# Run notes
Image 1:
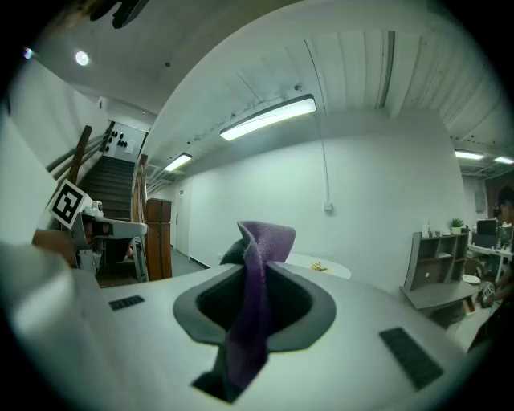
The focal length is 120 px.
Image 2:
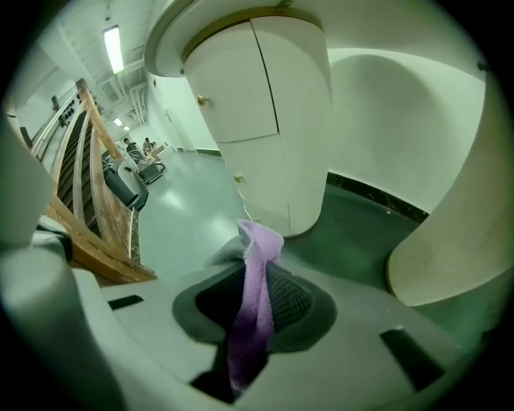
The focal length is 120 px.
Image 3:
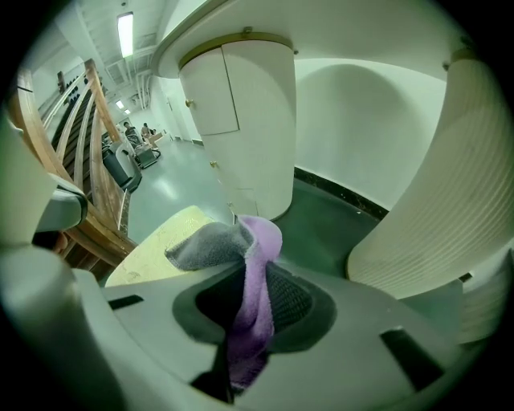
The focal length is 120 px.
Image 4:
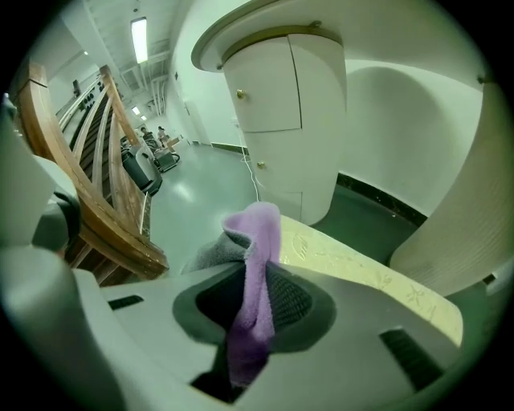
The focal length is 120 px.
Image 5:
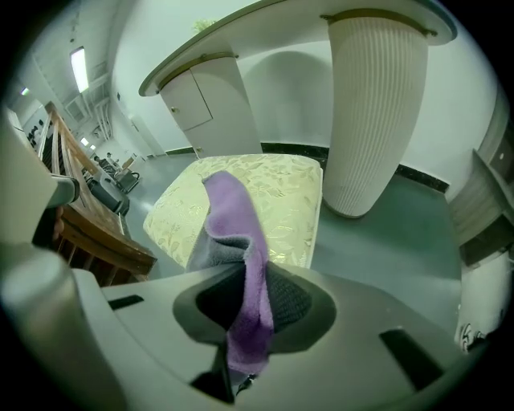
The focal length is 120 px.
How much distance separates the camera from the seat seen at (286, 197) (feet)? Looks like 0.5ft.
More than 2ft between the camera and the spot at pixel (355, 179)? Nope.
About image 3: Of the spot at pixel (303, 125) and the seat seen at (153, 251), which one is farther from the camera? The more distant is the spot at pixel (303, 125).
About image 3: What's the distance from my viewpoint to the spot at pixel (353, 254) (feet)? The depth is 1.3ft.
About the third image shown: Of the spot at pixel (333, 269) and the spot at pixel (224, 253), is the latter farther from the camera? Nope.
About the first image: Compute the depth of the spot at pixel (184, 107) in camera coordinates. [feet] Maybe 3.9ft.
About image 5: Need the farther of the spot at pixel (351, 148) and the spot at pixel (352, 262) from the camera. Farther: the spot at pixel (352, 262)
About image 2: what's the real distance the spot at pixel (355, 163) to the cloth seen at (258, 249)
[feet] approx 2.4ft
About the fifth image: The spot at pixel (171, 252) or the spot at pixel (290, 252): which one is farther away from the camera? The spot at pixel (171, 252), I'd say.
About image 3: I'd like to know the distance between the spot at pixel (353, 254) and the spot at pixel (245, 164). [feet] Somewhere around 1.8ft.
